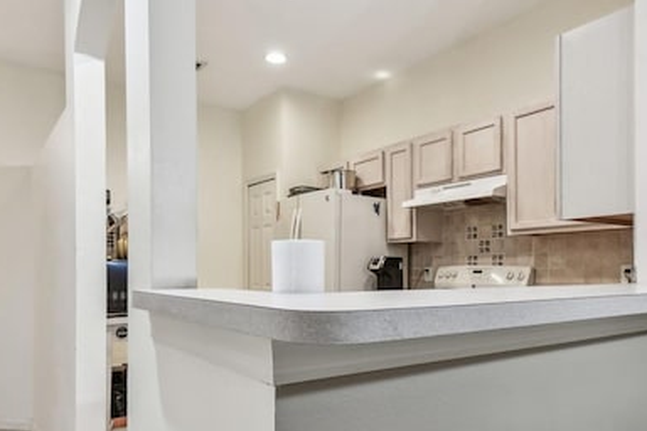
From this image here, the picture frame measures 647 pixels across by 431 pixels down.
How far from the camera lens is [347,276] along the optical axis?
3963 millimetres

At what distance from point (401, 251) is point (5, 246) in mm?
3162

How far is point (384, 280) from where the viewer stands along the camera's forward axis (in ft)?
13.3

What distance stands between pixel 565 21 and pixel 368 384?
305cm

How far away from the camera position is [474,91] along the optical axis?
12.2 feet

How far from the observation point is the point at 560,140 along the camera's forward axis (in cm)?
204

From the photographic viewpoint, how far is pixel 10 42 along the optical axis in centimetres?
401

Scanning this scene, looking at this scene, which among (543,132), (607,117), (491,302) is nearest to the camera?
(491,302)

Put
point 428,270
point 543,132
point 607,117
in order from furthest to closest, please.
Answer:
point 428,270 → point 543,132 → point 607,117

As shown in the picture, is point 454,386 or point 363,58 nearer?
point 454,386

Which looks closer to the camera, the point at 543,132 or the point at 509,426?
the point at 509,426

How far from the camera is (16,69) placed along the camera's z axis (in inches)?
174

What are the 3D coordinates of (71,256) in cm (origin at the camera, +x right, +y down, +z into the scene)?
(-113, 19, 231)

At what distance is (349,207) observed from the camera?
3982mm

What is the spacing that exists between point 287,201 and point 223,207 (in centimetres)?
97

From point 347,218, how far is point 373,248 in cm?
35

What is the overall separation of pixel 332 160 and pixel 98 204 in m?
2.99

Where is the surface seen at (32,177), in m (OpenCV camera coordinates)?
(-2.27, -0.29, 4.06)

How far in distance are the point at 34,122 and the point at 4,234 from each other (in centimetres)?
103

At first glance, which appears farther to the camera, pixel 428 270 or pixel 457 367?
pixel 428 270

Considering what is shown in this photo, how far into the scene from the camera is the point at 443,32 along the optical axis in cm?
369

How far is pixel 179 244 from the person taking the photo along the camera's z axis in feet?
4.14

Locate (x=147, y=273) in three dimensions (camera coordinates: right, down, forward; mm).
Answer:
(-428, 144, 1250)
